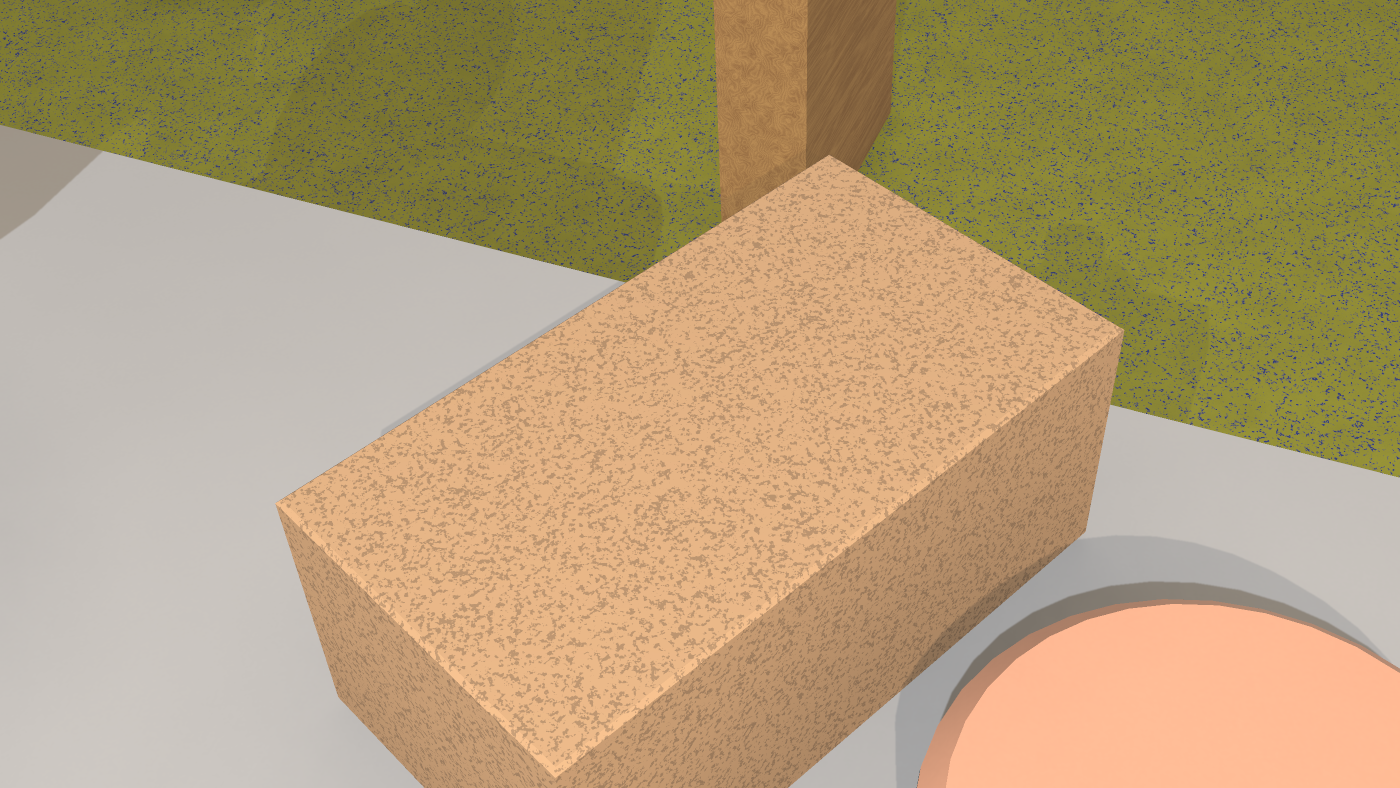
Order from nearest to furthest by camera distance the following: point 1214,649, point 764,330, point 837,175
point 1214,649
point 764,330
point 837,175

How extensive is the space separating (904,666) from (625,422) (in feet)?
0.210

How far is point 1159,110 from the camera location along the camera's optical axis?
1820 mm

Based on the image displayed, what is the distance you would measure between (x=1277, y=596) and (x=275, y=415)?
0.192 metres

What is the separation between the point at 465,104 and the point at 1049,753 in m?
1.705

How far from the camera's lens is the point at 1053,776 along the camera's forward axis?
0.769 ft

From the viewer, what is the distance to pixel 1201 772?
23.4 cm

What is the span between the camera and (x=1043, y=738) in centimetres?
23.9

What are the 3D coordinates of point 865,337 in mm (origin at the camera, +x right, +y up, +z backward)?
(26, 9, -273)

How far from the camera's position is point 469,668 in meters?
0.230

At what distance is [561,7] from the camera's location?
2003 mm

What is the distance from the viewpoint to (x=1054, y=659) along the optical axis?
24.8 cm

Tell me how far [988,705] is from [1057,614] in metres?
0.058

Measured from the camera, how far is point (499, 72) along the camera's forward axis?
191.4 centimetres

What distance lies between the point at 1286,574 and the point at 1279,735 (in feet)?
0.228

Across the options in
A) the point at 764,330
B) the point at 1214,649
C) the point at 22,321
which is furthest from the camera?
the point at 22,321

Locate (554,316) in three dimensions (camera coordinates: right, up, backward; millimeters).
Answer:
(-30, 16, -356)

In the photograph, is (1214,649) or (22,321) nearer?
(1214,649)

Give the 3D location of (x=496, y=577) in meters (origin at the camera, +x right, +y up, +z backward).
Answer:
(-0.029, -0.026, -0.241)

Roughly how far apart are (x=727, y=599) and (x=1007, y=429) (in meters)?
0.055

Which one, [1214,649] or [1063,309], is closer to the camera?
[1214,649]

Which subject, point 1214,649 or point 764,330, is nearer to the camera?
point 1214,649

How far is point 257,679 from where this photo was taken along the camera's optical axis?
11.56 inches
